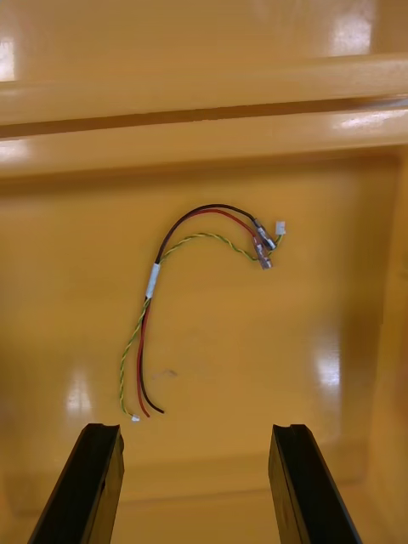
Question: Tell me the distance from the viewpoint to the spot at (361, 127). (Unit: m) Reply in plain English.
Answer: The spot at (361, 127) has a depth from the camera of 0.138 m.

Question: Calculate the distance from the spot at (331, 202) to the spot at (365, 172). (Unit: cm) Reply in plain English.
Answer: The distance of the spot at (331, 202) from the spot at (365, 172) is about 2.7 cm.

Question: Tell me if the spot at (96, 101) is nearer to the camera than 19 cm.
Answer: Yes

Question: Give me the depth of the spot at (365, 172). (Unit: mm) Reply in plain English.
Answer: The range from the camera to the spot at (365, 172) is 207 mm.

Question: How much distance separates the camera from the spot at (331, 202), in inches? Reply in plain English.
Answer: The z-distance from the camera to the spot at (331, 202) is 8.3 in.

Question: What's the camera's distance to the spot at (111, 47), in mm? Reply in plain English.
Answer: The spot at (111, 47) has a depth from the camera of 178 mm.

